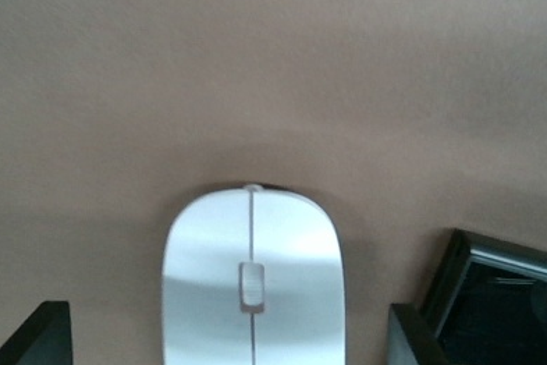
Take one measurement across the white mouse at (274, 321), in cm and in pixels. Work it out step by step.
Physical size ~ 5.5 cm
Edge pixels: (163, 321), (344, 321)
Size in the image = 344 - 163 = 181 px
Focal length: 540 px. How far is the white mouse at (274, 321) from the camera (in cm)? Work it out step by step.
Depth = focal length * physical size / size in the image = 540 * 5.5 / 181 = 16.4 cm
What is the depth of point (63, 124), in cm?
17.1
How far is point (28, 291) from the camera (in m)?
0.187
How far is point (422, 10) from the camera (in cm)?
15.8
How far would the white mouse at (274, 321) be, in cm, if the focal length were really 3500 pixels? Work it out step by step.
Depth = focal length * physical size / size in the image = 3500 * 5.5 / 181 = 106.4 cm
